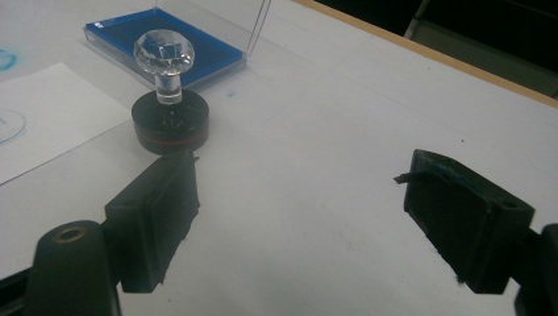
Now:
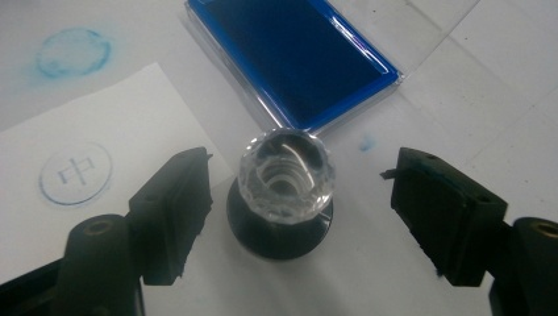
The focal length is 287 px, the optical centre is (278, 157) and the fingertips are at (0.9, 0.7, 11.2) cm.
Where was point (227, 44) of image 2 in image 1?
[122, 46]
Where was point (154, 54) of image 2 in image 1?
[59, 59]
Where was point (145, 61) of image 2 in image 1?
[51, 62]
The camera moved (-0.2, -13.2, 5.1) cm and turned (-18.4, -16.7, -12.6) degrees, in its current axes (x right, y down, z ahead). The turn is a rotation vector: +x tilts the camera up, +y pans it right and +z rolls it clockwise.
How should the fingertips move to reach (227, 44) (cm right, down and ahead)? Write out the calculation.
Same point in image 1: (122, 46)
Lens distortion: small
Without the rotation = (122, 46) rotated by (18.4, 16.7, 12.6) degrees = (237, -88)
Parallax in y = -88 - 44 = -132 px
Pixels from centre = -88 - 157 = -245 px
Depth = (focal length * move down - pixels from centre * move ahead) / parallax = (287 * (-13.2) - (-245) * 5.1) / (-132) = (-3788.4 - (-1249.5)) / (-132) = -2538.9 / (-132) = 19.2 cm
Right of the camera = (x - centre x) * depth / focal length = (227 - 278) * 19.2 / 287 = -3.4 cm
Down from the camera = (y - centre y) * depth / focal length = (44 - 157) * 19.2 / 287 = -7.6 cm
Offset = (right, down, depth) - fingertips = (-3.4, -7.6, 19.2) - (0.9, 0.7, 11.2) = (-4.3, -8.3, 8.0) cm
Between the fingers? no
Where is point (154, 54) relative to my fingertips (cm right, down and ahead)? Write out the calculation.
Same point in image 1: (59, 59)
Lens distortion: small
Without the rotation = (59, 59) rotated by (18.4, 16.7, 12.6) degrees = (178, -74)
Parallax in y = -74 - 54 = -128 px
Pixels from centre = -74 - 157 = -231 px
Depth = (focal length * move down - pixels from centre * move ahead) / parallax = (287 * (-13.2) - (-231) * 5.1) / (-128) = (-3788.4 - (-1178.1)) / (-128) = -2610.3 / (-128) = 20.4 cm
Right of the camera = (x - centre x) * depth / focal length = (154 - 278) * 20.4 / 287 = -8.8 cm
Down from the camera = (y - centre y) * depth / focal length = (54 - 157) * 20.4 / 287 = -7.3 cm
Offset = (right, down, depth) - fingertips = (-8.8, -7.3, 20.4) - (0.9, 0.7, 11.2) = (-9.7, -8.0, 9.2) cm
Between the fingers? no
